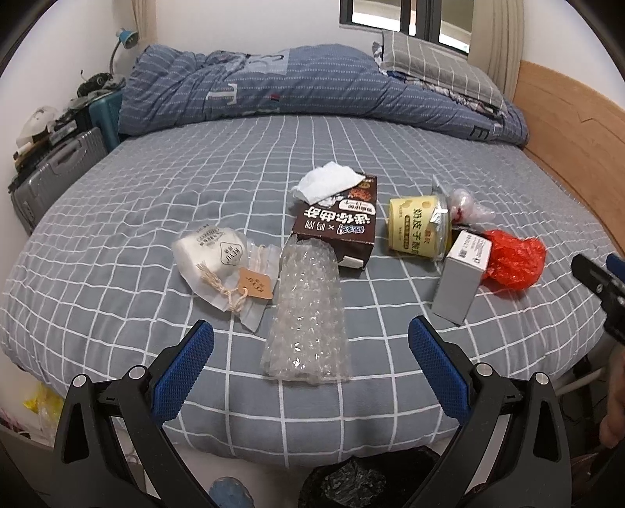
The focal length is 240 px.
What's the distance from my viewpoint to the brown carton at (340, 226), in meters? The depth is 0.261 meters.
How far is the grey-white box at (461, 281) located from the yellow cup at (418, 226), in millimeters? Roughly 86 millimeters in a straight line.
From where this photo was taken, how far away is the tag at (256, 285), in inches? It's about 9.1 inches away.
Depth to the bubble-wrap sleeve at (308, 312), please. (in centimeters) The bubble-wrap sleeve at (308, 312) sits about 20.5 centimeters away.
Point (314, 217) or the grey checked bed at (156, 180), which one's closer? Point (314, 217), by the look of it.
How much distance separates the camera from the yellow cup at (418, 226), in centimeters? It's roughly 25.2 centimeters from the lens.
